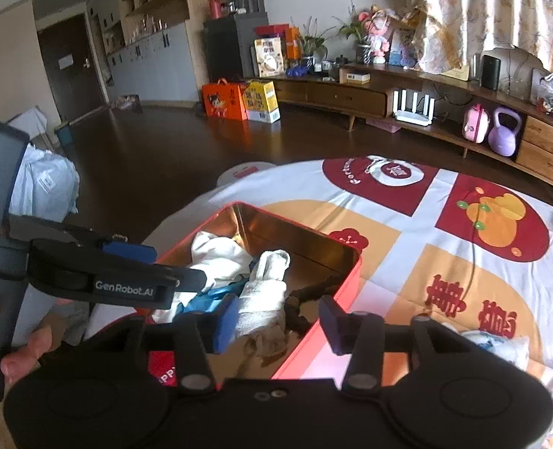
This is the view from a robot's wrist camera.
Q: What is the distance between the camera and the crumpled bag at (490, 340)?
A: 8.4 in
Q: What is the range offset of the surface at (83, 148) behind the white sock at (265, 284)?
A: 92.7 in
Q: Estimate, in the real 3D scene, the distance from the white sock at (265, 284) to the crumpled bag at (490, 340).
A: 9.8 in
Q: Compute the depth of the surface at (62, 133) in camera coordinates.
A: 109.9 in
Q: From the camera, how far is the surface at (210, 303)?
A: 10.3 in
